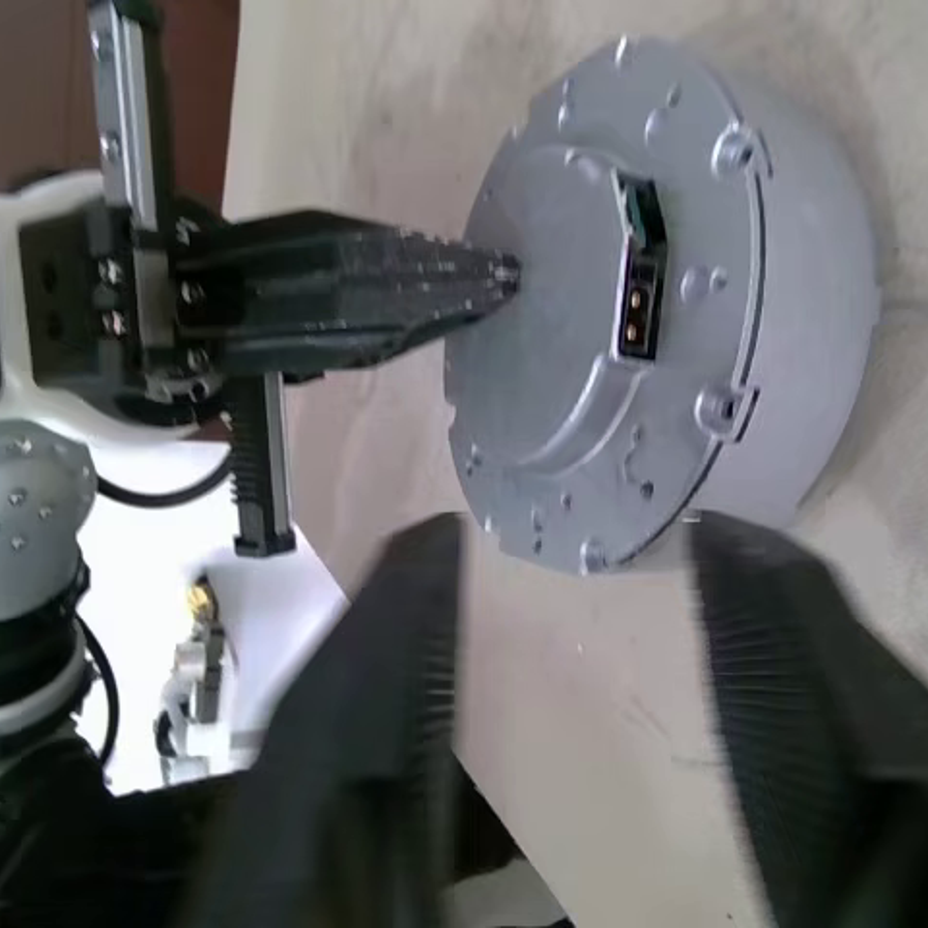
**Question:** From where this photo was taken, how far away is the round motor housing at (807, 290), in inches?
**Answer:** 4.3 inches or so.

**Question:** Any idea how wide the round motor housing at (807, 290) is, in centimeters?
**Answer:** Something like 6.0 centimeters.

